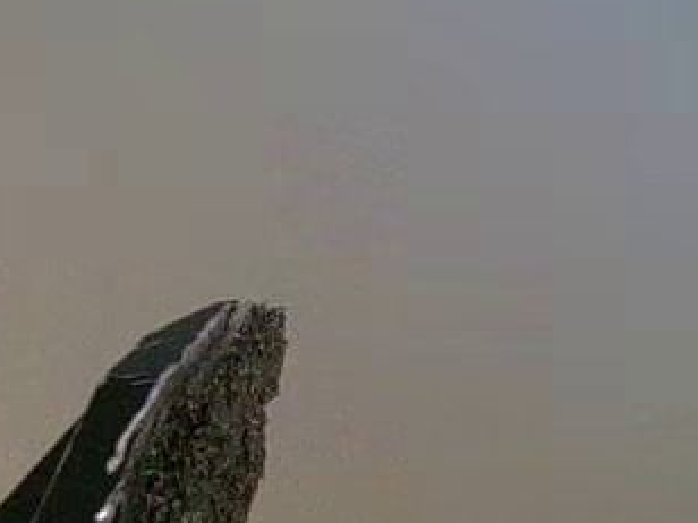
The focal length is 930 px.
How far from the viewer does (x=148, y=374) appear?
0.09 m

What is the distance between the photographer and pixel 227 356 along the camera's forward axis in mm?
98

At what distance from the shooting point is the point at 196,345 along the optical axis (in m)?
0.10

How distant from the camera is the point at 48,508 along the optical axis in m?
0.08

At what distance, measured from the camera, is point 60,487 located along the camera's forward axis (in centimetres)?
7.8

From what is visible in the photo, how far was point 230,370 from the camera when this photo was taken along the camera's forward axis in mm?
99

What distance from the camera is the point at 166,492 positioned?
0.274 feet

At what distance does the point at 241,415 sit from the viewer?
0.10 m
